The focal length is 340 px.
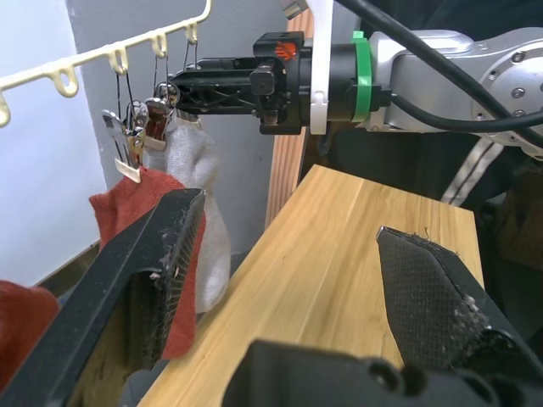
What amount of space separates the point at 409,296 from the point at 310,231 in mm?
393

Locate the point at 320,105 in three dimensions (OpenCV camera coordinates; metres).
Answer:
(0.030, -0.057, 0.197)

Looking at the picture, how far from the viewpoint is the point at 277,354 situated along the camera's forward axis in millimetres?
45

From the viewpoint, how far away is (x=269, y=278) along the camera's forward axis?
0.42 meters

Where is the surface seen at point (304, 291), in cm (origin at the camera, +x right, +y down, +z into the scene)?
(4.0, 10.5, 39.7)

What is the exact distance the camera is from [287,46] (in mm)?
194

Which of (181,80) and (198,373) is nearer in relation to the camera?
(181,80)

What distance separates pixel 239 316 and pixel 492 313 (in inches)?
13.15

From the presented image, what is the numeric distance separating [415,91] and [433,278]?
0.16 meters

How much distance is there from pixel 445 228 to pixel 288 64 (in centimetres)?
38.6

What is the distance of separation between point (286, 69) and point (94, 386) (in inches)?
7.16

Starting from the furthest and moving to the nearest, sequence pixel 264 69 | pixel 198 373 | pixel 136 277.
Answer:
1. pixel 198 373
2. pixel 264 69
3. pixel 136 277

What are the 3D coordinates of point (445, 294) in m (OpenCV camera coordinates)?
(0.036, 0.019, 0.069)

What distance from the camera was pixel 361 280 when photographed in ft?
1.32

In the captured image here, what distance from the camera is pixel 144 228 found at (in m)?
0.07

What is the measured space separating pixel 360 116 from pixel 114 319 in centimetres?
18.3

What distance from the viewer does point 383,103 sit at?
0.650 feet

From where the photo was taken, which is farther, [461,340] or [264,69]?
[264,69]

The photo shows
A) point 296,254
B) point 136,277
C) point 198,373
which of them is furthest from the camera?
point 296,254

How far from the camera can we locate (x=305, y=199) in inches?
21.19

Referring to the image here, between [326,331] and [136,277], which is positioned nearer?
[136,277]

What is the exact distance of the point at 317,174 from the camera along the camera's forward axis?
60.1 cm

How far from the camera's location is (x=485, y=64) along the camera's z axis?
6.85 inches
